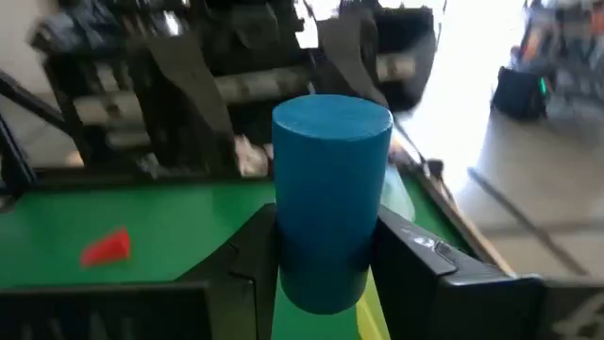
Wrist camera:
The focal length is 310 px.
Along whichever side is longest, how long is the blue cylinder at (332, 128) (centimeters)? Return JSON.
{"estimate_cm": 6.5}
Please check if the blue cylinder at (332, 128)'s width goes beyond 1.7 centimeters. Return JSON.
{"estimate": true}
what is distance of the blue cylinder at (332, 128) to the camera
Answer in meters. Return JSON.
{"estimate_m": 0.070}
